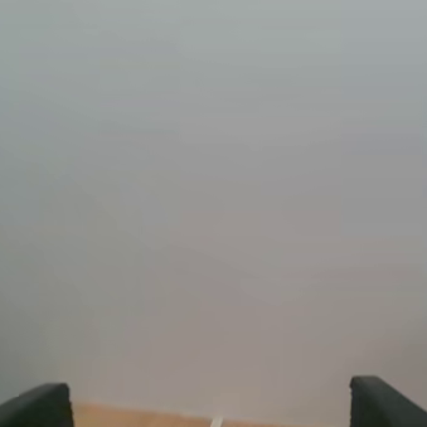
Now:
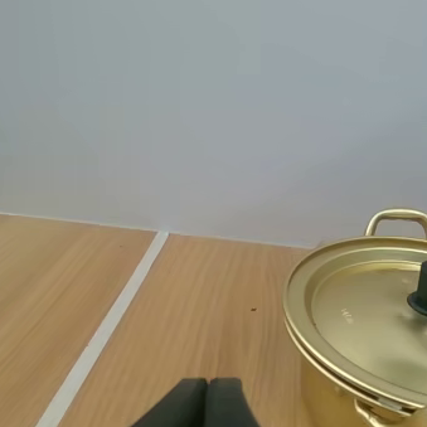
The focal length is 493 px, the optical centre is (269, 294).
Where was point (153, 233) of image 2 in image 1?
[208, 421]
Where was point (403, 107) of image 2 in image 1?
[418, 320]
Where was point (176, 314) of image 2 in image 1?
out of view
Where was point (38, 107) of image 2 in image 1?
[118, 324]
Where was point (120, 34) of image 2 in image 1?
[186, 272]
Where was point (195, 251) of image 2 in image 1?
out of view
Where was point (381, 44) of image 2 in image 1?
[394, 275]
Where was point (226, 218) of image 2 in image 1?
[271, 408]
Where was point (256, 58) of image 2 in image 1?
[294, 287]
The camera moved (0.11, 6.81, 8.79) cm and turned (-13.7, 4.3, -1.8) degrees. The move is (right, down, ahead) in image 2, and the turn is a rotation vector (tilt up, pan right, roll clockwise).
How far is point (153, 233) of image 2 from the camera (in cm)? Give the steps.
In image 1: (208, 421)
Lens distortion: small
Corrected for the turn = (208, 421) rotated by (13.7, -4.3, 1.8) degrees = (170, 299)
Shift in y = 299 - 233 = 66 px
Pixels from centre = 299 - 294 = 5 px
Depth = (focal length * move down - pixels from centre * move ahead) / shift = (493 * 6.81 - 5 * 8.79) / 66 = (3357.33 - 43.95) / 66 = 3313.38 / 66 = 50.2 cm
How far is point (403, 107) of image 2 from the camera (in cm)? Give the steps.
In image 1: (418, 320)
Lens distortion: small
Corrected for the turn = (418, 320) rotated by (13.7, -4.3, 1.8) degrees = (381, 206)
Shift in y = 206 - 107 = 99 px
Pixels from centre = 206 - 294 = -88 px
Depth = (focal length * move down - pixels from centre * move ahead) / shift = (493 * 6.81 - (-88) * 8.79) / 99 = (3357.33 - (-773.52)) / 99 = 4130.85 / 99 = 41.7 cm
